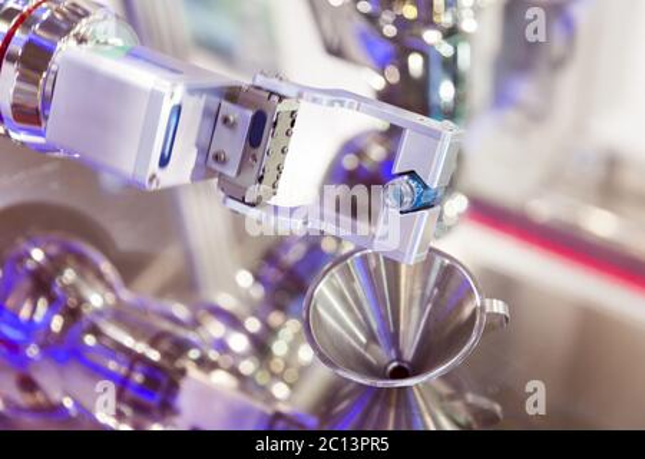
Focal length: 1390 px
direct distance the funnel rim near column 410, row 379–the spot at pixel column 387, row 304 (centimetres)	6.5
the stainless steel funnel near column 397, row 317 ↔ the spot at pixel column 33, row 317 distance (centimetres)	24.8
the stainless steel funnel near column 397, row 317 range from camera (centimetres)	79.0
